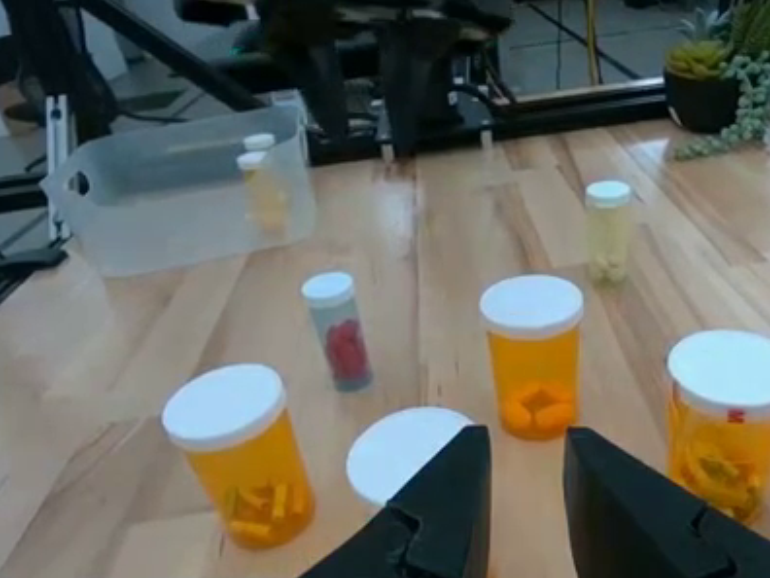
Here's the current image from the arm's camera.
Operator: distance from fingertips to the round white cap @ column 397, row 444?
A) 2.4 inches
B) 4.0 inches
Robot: B
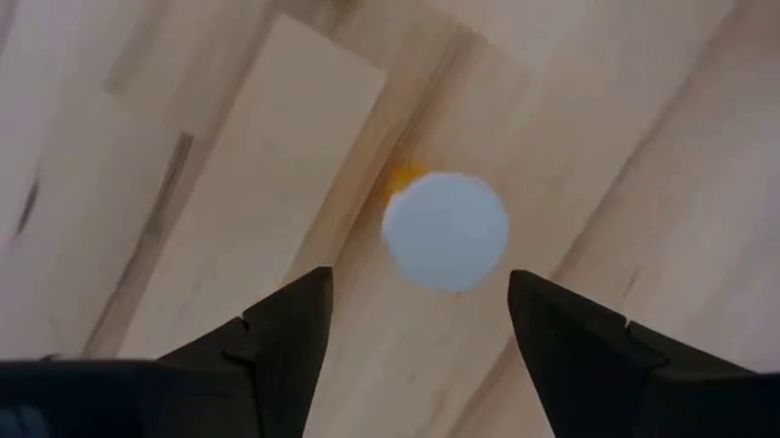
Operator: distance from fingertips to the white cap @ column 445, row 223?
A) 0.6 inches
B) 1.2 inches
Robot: B
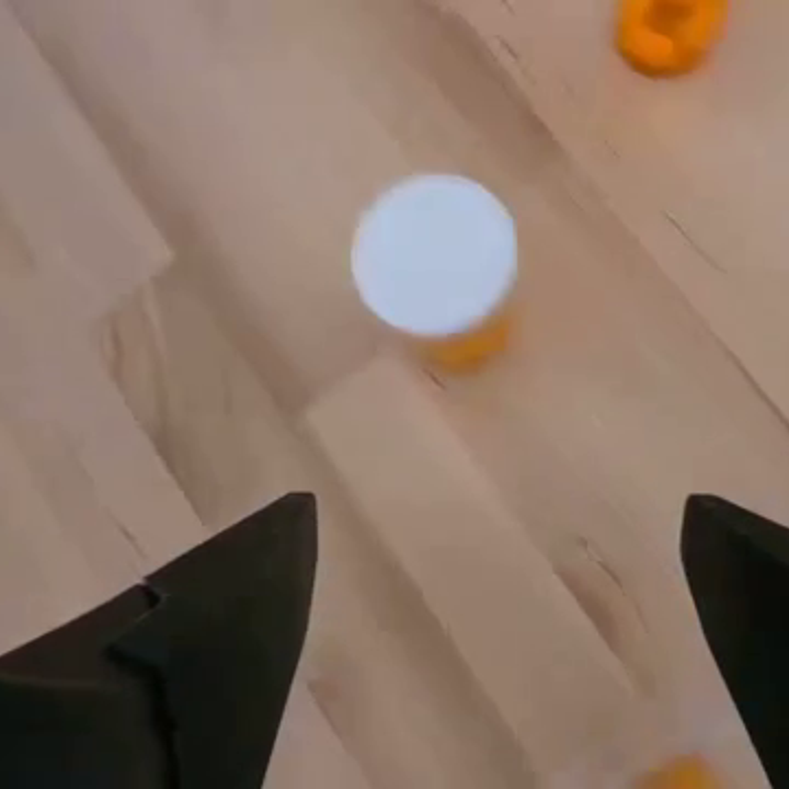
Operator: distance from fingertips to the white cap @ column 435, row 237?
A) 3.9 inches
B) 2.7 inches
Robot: A
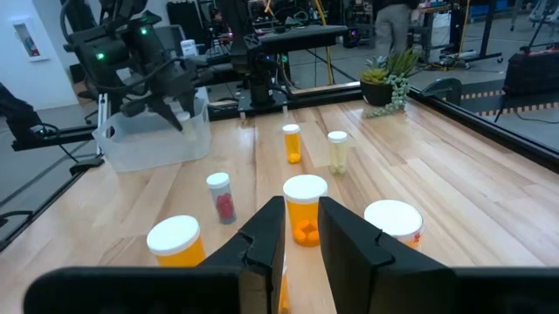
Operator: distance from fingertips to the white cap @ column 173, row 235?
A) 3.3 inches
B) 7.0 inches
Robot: B
